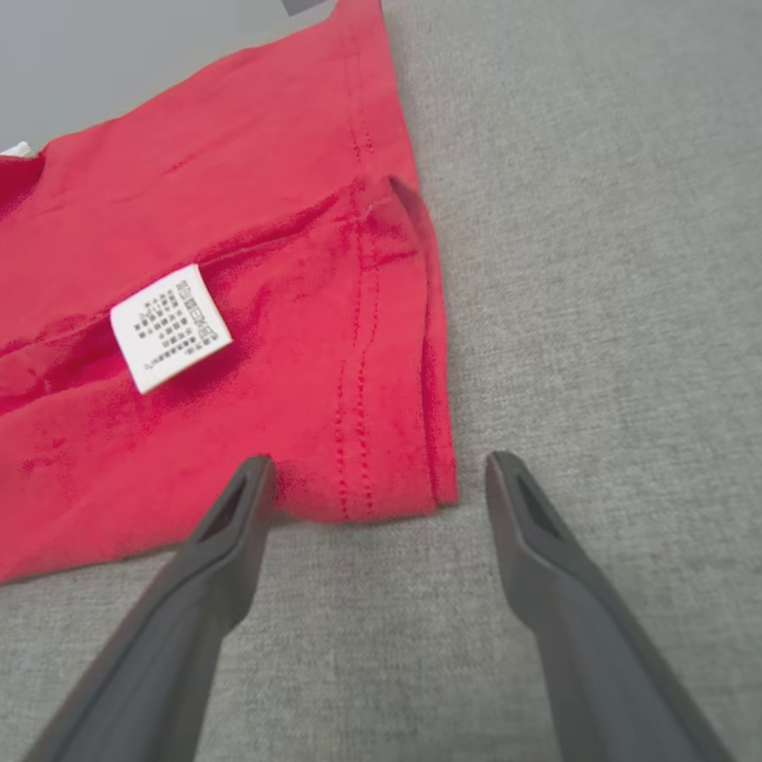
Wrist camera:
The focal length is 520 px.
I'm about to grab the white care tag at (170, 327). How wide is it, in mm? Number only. 25
